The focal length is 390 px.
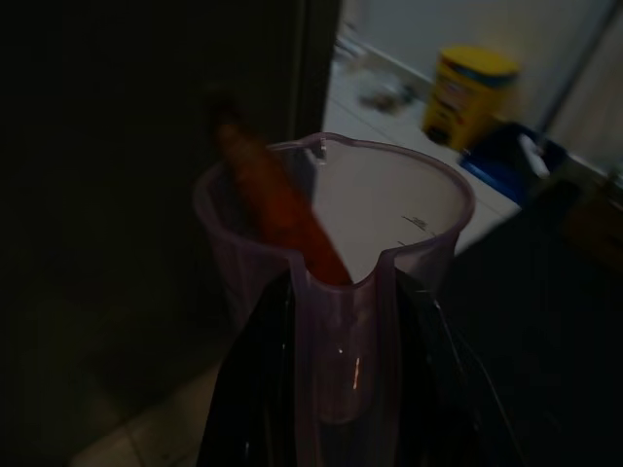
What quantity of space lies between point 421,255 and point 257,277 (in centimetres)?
4.6

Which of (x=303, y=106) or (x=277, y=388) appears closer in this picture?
(x=277, y=388)

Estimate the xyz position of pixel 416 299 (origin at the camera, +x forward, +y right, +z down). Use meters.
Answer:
(0.082, 0.022, 0.014)

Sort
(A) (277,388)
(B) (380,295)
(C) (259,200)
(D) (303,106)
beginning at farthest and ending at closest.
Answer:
(D) (303,106)
(C) (259,200)
(B) (380,295)
(A) (277,388)

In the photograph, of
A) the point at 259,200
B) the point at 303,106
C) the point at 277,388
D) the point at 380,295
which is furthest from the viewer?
the point at 303,106

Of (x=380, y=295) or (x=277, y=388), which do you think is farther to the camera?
(x=380, y=295)

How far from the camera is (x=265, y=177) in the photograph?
5.36 inches

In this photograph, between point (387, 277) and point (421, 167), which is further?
point (421, 167)

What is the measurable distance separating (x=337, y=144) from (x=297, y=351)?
0.356 ft

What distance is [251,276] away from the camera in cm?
11.1

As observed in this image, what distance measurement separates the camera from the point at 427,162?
6.11 inches

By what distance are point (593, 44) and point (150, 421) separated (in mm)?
1392

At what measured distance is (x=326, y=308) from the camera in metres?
0.09

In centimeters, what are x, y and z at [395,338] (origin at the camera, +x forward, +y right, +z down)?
(8.4, 1.8, 2.3)

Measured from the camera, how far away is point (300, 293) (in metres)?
0.09

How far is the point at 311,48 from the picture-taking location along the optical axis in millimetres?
387

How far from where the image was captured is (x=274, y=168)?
13.9cm

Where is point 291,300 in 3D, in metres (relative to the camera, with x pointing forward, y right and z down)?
(0.083, -0.004, 0.014)

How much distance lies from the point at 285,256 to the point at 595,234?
111.8 cm

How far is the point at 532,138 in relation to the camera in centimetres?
120.1

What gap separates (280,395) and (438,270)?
0.07 meters

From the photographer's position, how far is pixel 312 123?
462 mm
